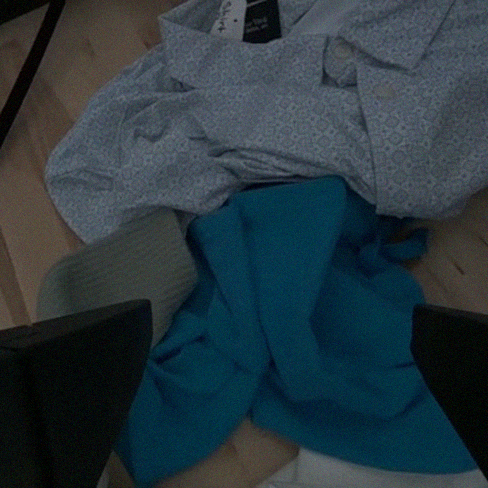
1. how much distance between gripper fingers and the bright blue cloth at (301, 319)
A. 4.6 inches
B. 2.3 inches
A.
